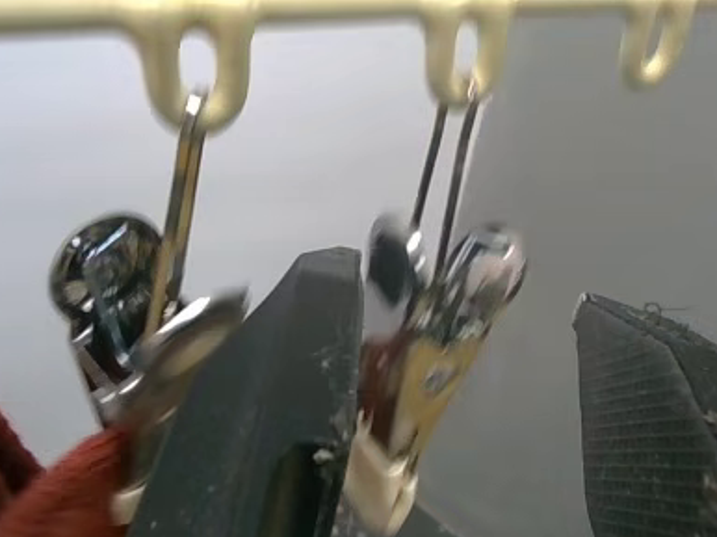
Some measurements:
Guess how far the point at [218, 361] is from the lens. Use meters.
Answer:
Close to 0.076 meters.
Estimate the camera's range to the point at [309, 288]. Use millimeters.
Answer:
The point at [309, 288] sits about 89 millimeters away.
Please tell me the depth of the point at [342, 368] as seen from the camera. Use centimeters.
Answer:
I'd estimate 7.5 centimeters.
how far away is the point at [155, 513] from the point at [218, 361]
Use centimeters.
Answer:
Roughly 1.9 centimeters in a straight line.
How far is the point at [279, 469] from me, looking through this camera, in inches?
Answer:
I'd estimate 2.5 inches.
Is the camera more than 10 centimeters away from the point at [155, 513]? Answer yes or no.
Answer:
No.
